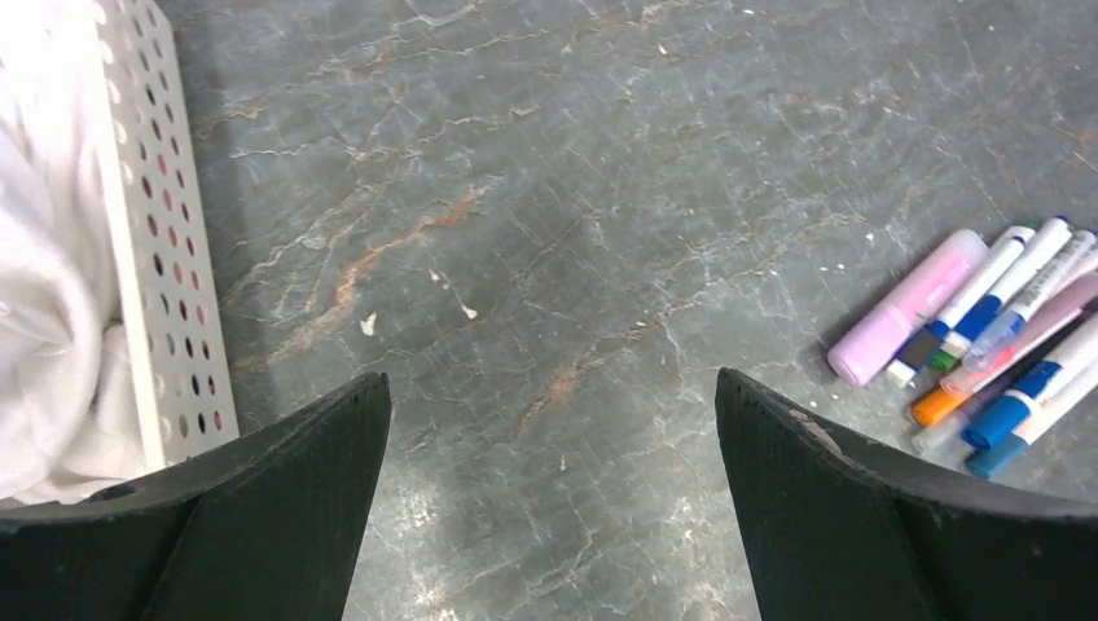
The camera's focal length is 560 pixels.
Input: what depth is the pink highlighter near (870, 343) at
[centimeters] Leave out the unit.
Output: 28.3
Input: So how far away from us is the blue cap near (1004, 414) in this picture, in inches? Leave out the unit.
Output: 11.3
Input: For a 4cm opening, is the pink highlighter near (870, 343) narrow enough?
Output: yes
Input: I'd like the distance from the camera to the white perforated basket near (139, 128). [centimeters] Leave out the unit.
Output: 20.6
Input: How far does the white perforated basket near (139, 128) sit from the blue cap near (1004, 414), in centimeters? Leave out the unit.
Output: 41.4
